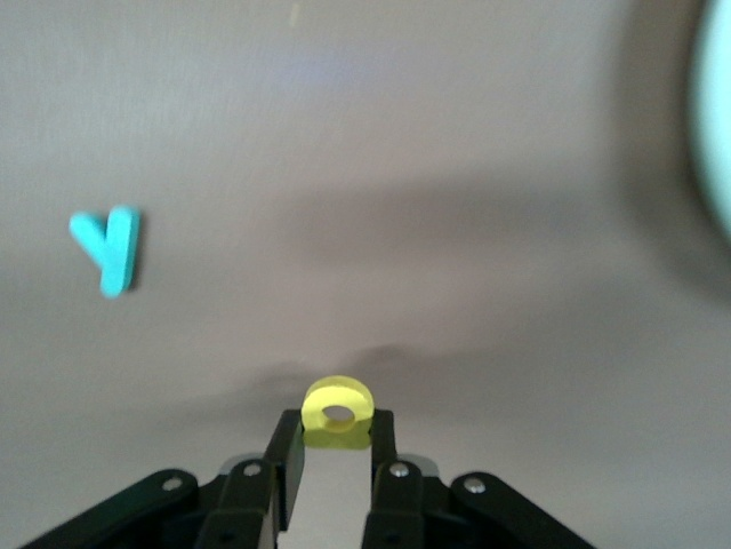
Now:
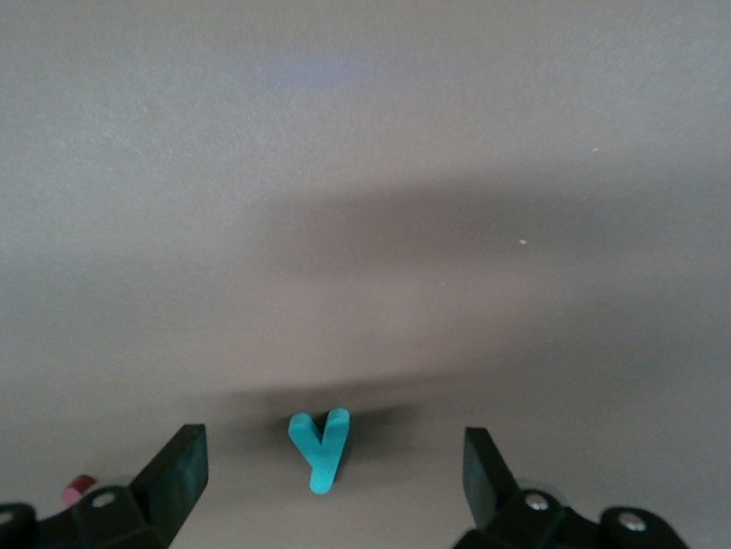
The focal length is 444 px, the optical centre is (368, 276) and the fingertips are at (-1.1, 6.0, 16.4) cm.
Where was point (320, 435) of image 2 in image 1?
[104, 230]
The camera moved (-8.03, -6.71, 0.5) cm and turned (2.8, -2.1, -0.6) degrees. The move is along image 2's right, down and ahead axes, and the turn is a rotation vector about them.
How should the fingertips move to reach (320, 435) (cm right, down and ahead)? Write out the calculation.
Same point in image 1: (104, 230)
Lens distortion: small
Without the rotation = (104, 230) rotated by (-2.8, 2.1, 0.6) degrees = (127, 250)
Shift in x = 127 - 320 = -193 px
Pixels from centre = 127 - 368 = -241 px
Depth = (focal length · move right - pixels from centre · move ahead) / shift = (444 · (-8.03) - (-241) · 0.5) / (-193) = (-3565.32 - (-120.5)) / (-193) = -3444.82 / (-193) = 17.8 cm
Right of the camera = (x - centre x) · depth / focal length = (320 - 368) · 17.8 / 444 = -1.9 cm
Down from the camera = (y - centre y) · depth / focal length = (435 - 276) · 17.8 / 444 = 6.4 cm
Offset = (right, down, depth) - fingertips = (-1.9, 6.4, 17.8) - (-1.1, 6.0, 16.4) = (-0.8, 0.4, 1.4) cm
Would closing now pinch that exact spot? maybe
